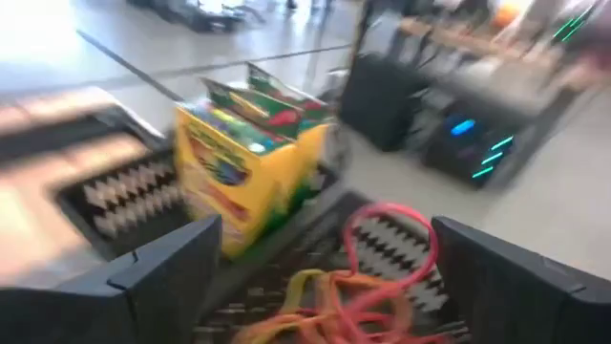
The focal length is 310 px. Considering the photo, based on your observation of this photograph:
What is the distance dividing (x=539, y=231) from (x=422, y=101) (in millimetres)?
1150

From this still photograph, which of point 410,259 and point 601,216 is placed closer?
point 410,259

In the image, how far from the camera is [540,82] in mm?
2123

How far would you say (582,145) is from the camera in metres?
3.180

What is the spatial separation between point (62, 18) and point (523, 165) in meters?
4.810

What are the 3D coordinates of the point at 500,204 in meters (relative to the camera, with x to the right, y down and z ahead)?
(1.346, 0.211, 2.085)

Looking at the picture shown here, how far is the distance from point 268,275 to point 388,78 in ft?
7.315

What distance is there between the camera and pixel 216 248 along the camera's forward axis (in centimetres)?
9.8

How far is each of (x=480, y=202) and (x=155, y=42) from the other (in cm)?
353.6

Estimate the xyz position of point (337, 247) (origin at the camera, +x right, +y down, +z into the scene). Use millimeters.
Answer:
(26, 56, 234)

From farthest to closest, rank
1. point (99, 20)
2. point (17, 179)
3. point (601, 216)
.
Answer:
point (99, 20) → point (601, 216) → point (17, 179)

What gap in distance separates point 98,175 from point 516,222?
2.334 m

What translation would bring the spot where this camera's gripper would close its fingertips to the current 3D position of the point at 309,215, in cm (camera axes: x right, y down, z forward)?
(-0.6, 0.8, 8.6)

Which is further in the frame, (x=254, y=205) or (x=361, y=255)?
(x=361, y=255)

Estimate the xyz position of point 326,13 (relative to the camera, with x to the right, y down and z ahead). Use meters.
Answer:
(0.360, -2.499, 4.805)

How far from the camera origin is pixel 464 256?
0.087m

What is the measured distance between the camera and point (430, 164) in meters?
2.342

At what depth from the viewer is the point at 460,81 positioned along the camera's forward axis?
233.2cm

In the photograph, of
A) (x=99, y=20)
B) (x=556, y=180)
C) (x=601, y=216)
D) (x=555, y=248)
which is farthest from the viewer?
(x=99, y=20)

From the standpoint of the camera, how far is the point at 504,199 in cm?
214.6

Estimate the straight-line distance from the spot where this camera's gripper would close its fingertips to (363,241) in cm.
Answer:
12.3

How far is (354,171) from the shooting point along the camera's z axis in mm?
2085

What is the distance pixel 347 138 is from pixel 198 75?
5.153 feet

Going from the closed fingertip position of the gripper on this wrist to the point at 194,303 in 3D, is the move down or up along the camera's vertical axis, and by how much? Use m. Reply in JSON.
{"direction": "down", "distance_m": 0.017}

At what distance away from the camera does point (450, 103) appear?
218.9cm

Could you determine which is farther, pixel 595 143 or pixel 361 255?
pixel 595 143

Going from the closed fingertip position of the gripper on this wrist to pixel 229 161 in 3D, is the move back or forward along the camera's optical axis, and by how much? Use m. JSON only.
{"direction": "forward", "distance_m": 0.058}
